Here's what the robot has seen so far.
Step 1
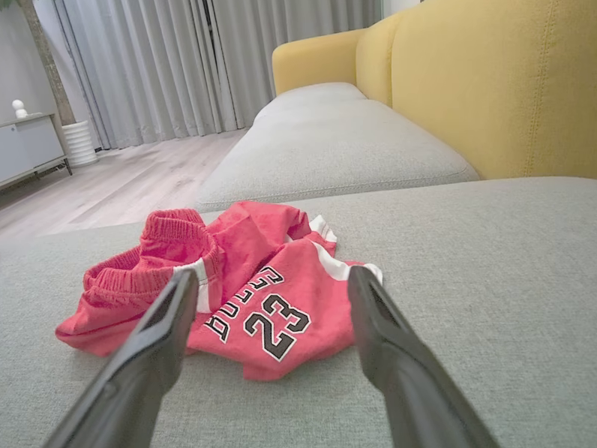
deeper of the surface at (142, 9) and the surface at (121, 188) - the surface at (142, 9)
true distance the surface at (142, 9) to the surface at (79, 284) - 3899 mm
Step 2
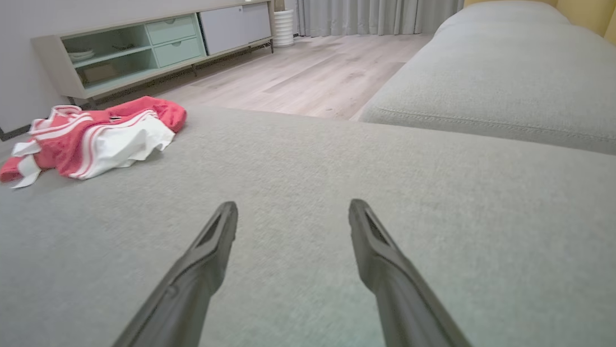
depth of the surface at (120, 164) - 322 mm
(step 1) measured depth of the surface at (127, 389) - 65 mm
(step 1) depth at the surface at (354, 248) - 352 mm
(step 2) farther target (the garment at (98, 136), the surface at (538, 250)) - the garment at (98, 136)
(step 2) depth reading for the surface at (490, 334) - 140 mm
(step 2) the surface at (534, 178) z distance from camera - 249 mm
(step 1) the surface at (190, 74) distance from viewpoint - 3650 mm
